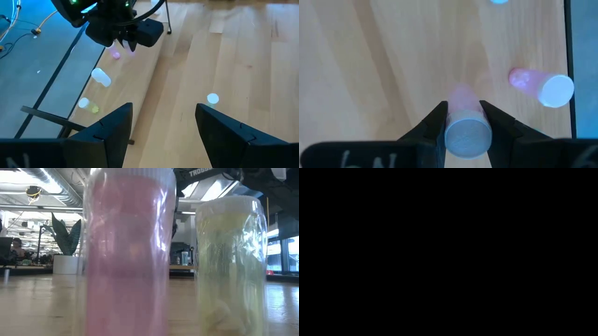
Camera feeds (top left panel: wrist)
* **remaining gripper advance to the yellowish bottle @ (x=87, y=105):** 24.3 cm
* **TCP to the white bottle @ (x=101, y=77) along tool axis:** 30.3 cm
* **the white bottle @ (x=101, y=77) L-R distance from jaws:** left: 14.8 cm
